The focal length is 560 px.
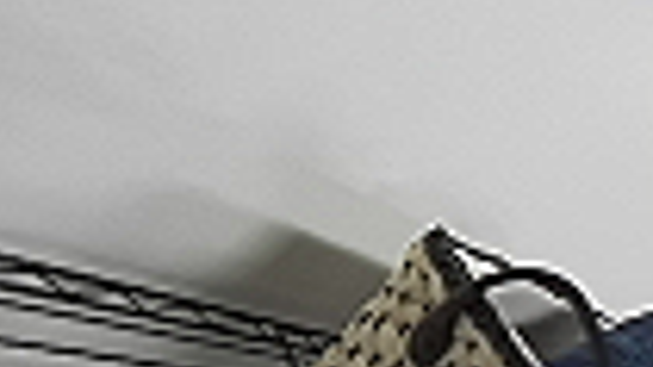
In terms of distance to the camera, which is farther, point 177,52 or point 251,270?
point 251,270

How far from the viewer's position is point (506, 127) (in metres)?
0.595

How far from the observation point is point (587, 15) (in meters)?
0.549

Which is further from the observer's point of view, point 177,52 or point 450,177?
point 450,177

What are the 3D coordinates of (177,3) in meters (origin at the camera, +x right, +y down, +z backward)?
(-0.100, -0.122, -0.385)

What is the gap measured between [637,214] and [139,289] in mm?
680

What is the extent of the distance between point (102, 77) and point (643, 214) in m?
0.747

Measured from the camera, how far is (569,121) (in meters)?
0.620

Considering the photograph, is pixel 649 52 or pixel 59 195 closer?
pixel 59 195

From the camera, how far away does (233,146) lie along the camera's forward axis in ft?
1.541

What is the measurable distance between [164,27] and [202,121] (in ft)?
0.260

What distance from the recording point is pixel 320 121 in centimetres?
49.2

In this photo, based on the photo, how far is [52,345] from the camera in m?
0.512

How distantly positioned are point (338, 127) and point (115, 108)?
0.189 metres

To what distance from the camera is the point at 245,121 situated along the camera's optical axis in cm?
46.0

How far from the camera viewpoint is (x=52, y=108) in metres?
0.390

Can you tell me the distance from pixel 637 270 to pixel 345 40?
699 mm

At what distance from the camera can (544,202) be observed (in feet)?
2.260

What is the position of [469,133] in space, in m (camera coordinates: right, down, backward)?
(0.151, -0.052, -0.579)

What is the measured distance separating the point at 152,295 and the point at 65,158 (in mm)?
158

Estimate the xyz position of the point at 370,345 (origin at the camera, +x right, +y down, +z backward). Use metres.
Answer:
(0.031, 0.113, -0.385)
